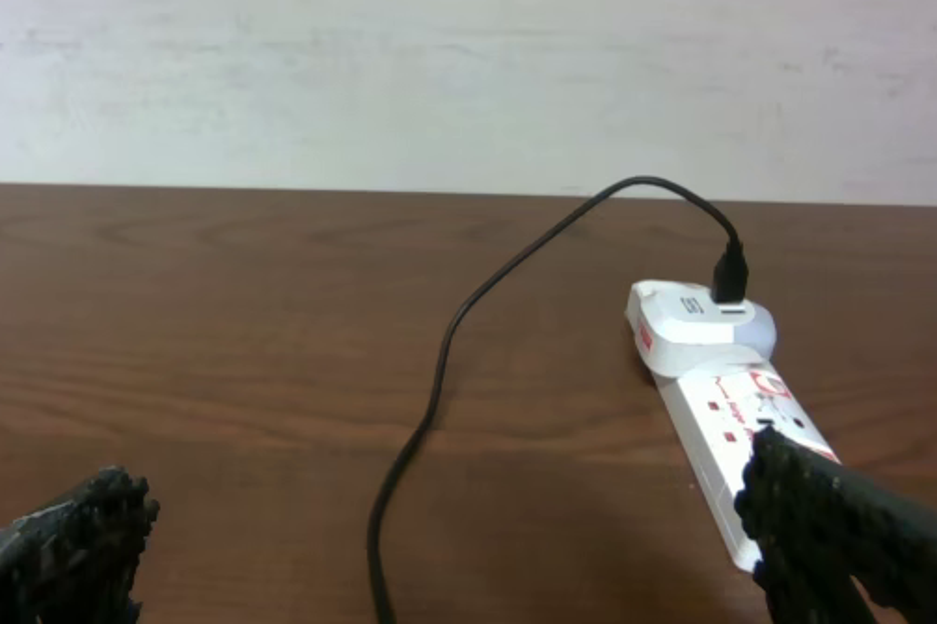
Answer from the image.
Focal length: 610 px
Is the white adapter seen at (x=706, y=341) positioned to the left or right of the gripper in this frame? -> right
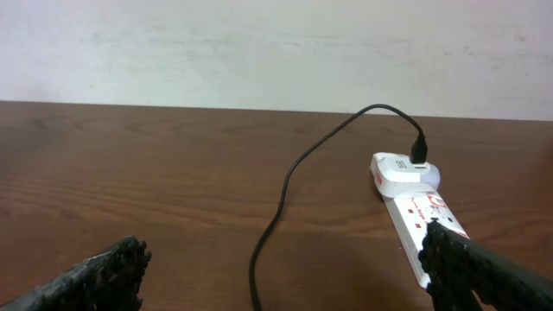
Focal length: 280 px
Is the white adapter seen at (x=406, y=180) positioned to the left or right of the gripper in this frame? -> right
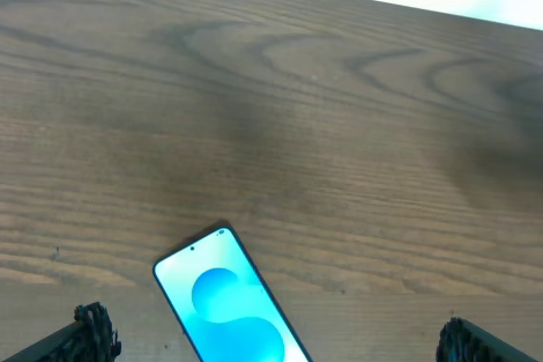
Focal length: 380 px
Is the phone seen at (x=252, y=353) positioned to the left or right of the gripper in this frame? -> left
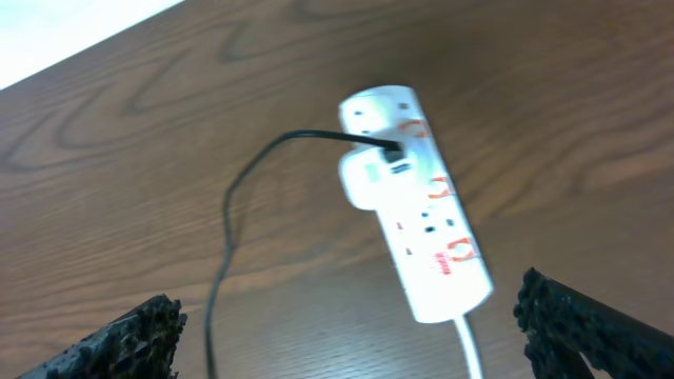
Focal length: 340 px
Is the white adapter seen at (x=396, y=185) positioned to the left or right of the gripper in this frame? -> right
